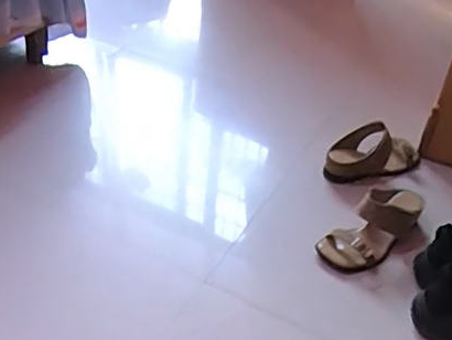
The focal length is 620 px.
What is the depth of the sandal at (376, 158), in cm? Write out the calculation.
Edges: (323, 169), (418, 153)
Real span ≈ 20.1 cm
Apparent span = √((418 - 323)² + (169 - 153)²) = 96 px
Distance from the camera = focal length × real span / apparent span = 620 × 20.1 / 96 = 129.8 cm
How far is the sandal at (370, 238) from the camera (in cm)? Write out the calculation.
Edges: (334, 269), (412, 190)
Real span ≈ 19.9 cm
Apparent span = √((412 - 334)² + (269 - 190)²) = 111 px
Distance from the camera = focal length × real span / apparent span = 620 × 19.9 / 111 = 111.2 cm
